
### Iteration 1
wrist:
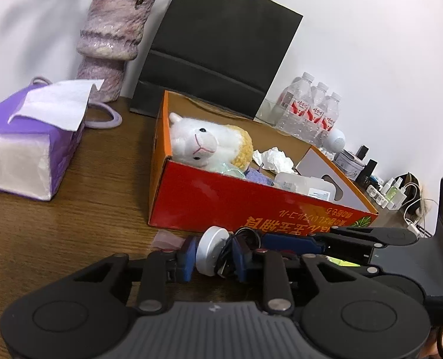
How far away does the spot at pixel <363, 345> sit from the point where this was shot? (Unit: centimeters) 3.4
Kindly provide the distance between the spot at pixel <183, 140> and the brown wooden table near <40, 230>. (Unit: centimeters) 15.3
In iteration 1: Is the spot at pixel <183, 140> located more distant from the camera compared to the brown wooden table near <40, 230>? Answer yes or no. yes

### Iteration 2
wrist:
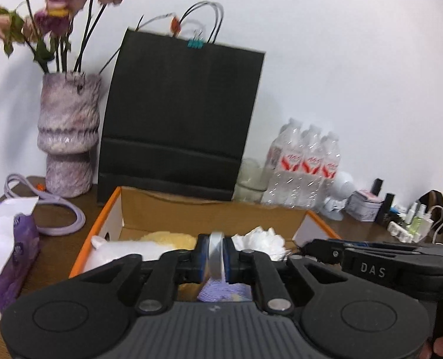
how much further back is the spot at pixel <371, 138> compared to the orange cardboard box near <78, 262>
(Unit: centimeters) 43.2
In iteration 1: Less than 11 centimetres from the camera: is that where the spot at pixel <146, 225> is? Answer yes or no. no
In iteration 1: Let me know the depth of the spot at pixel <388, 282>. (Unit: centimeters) 9.0
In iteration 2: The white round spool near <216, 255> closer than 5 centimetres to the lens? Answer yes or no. no
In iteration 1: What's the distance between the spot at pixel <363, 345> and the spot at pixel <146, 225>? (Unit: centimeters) 18.6
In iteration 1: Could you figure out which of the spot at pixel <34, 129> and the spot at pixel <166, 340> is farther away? spot at pixel <34, 129>
